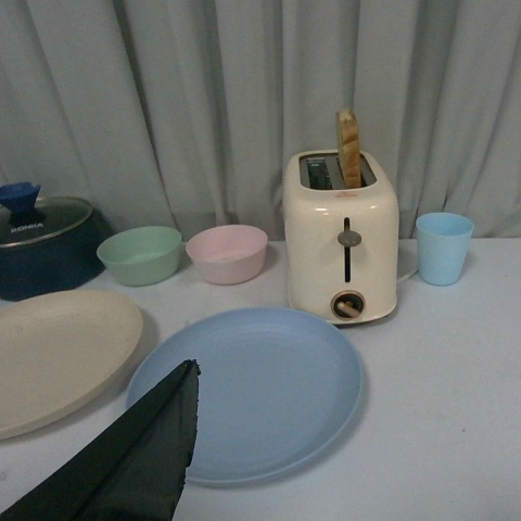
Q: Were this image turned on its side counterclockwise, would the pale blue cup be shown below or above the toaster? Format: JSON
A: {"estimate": "above"}
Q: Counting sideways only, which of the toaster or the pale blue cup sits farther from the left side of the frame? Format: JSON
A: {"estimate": "the pale blue cup"}
